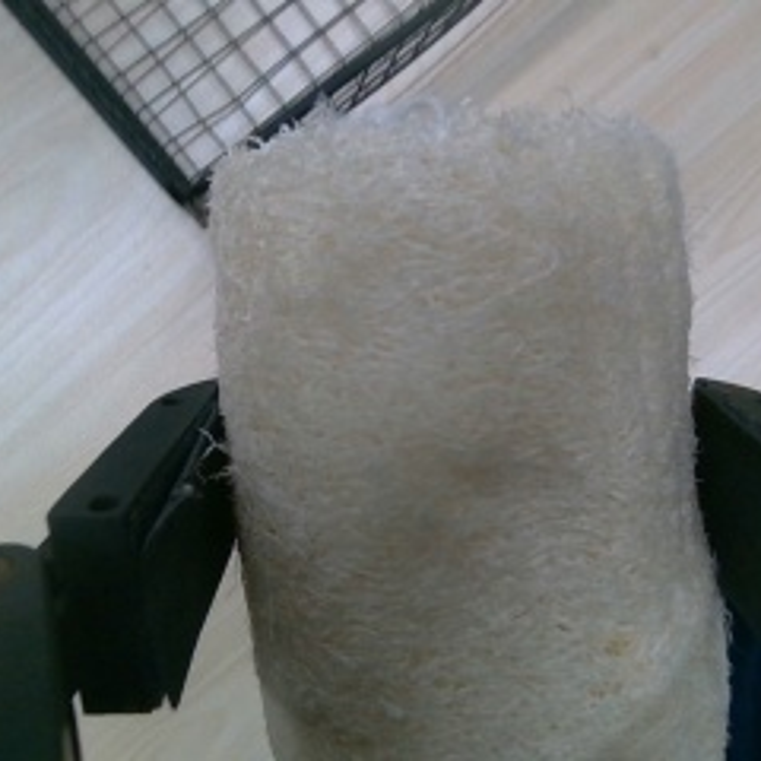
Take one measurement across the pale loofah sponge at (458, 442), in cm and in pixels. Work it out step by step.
Actual span: about 5.4 cm
Edge pixels: (235, 465), (690, 419)
Apparent span = sqrt((690 - 235)^2 + (465 - 419)^2) = 457 px
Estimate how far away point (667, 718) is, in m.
0.078
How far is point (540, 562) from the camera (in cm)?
7.4
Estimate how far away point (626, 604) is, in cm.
7.6
